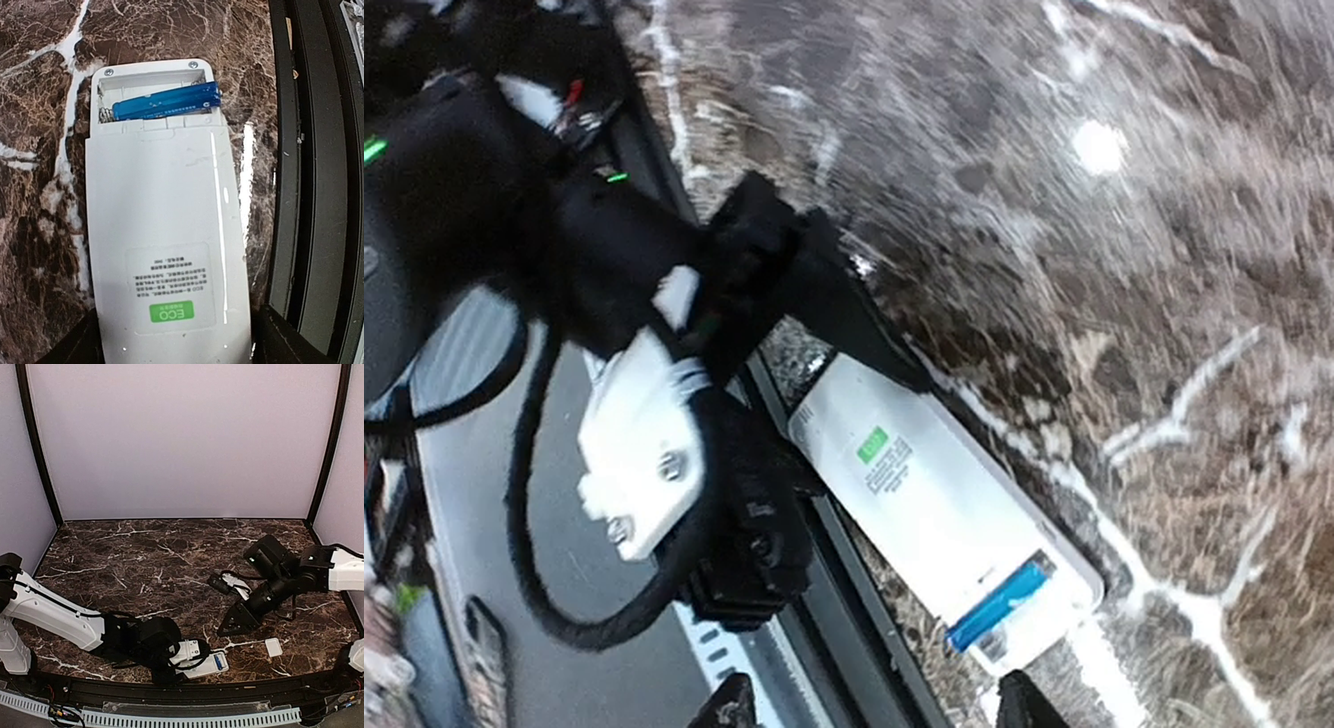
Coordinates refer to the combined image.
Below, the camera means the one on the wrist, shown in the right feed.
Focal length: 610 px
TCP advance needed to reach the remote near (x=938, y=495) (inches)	4.7
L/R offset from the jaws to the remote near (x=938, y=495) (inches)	right: 0.9
